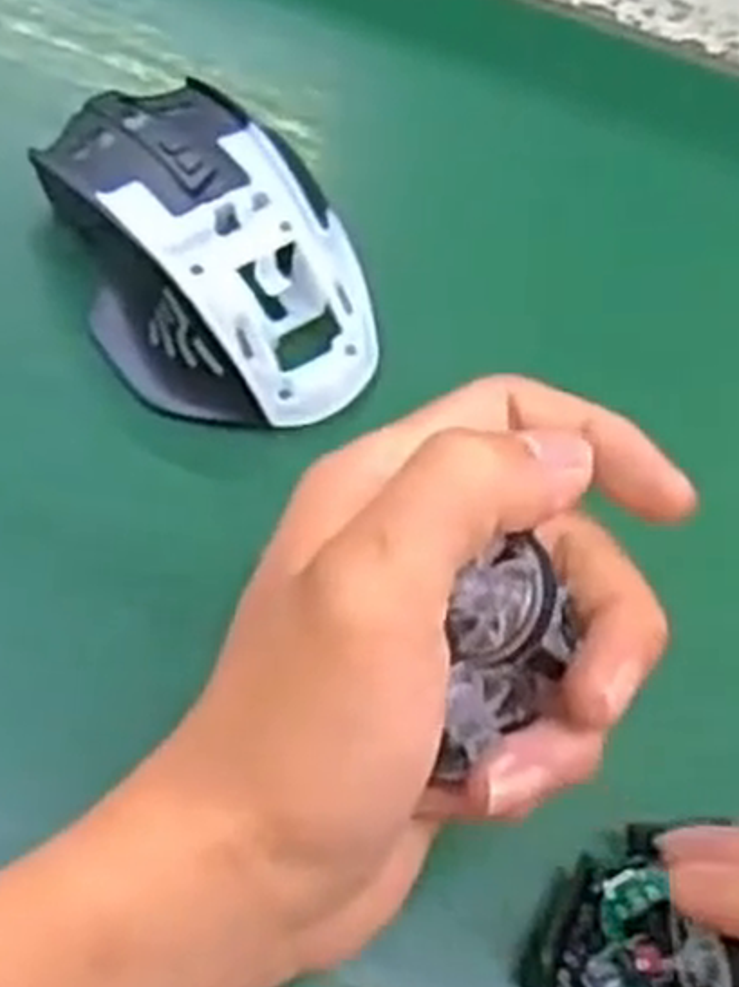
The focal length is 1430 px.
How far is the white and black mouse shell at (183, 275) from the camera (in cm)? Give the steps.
Opposite edges: (187, 79), (308, 427)
Physical span ≈ 10.2 cm
Apparent span = √((308 - 187)² + (427 - 79)²) = 368 px
Distance = focal length · physical span / apparent span = 1430 · 10.2 / 368 = 39.6 cm
